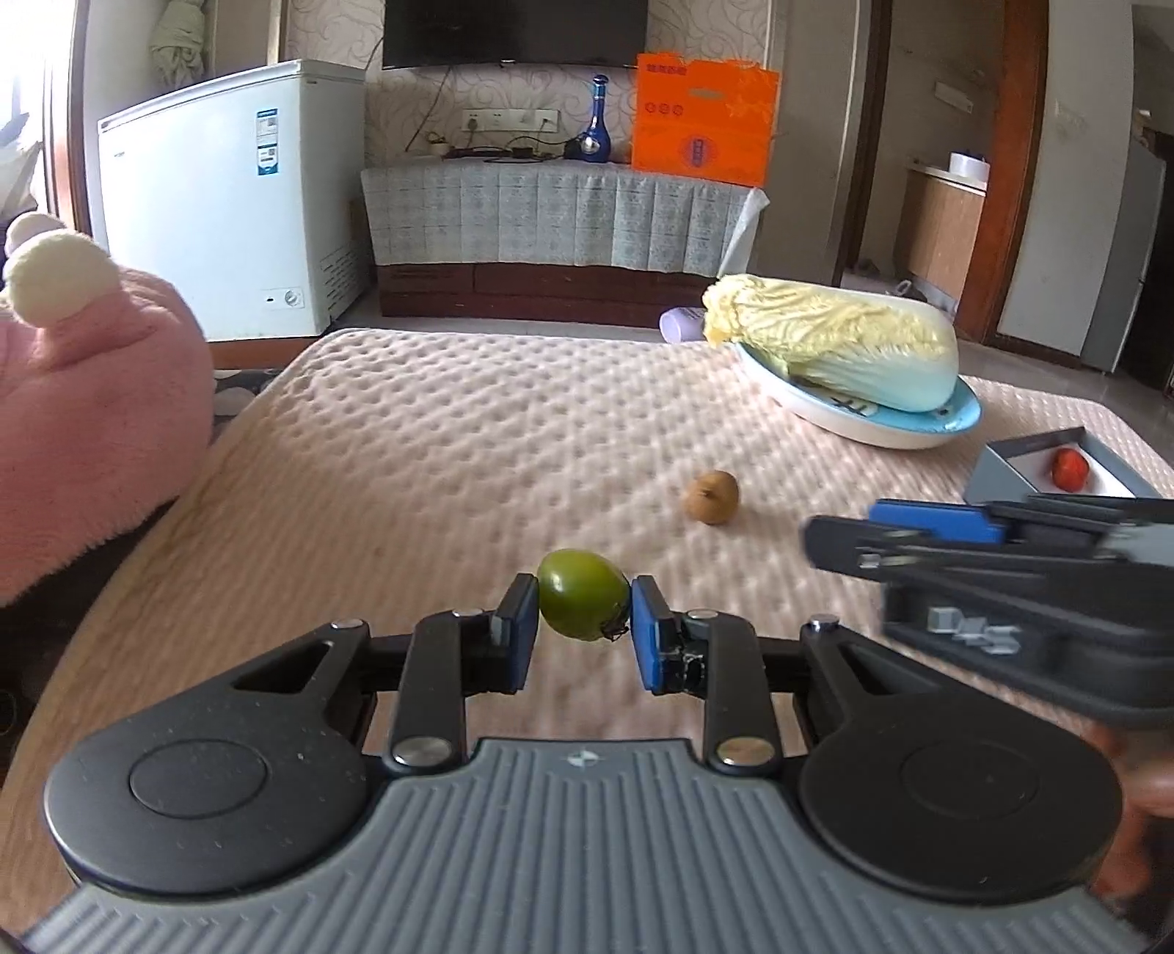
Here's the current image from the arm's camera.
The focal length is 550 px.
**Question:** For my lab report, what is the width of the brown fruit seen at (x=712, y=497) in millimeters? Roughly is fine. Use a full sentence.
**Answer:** The estimated width of the brown fruit seen at (x=712, y=497) is 28 mm.

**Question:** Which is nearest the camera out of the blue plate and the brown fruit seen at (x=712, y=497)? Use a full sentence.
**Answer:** From the camera's viewpoint, the closer of the blue plate and the brown fruit seen at (x=712, y=497) is the brown fruit.

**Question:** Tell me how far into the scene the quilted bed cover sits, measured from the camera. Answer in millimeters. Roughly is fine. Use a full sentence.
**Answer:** Relative to the camera, the quilted bed cover sits at a depth of 302 mm.

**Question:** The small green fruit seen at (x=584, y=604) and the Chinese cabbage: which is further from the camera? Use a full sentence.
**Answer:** In terms of distance to the camera, between the small green fruit seen at (x=584, y=604) and the Chinese cabbage the larger belongs to the Chinese cabbage.

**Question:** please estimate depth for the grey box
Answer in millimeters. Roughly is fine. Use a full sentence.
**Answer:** The depth of the grey box is 290 mm.

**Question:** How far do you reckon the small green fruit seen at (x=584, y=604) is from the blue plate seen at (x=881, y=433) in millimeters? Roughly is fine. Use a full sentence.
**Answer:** The 3D distance between the small green fruit seen at (x=584, y=604) and the blue plate comes to 249 mm.

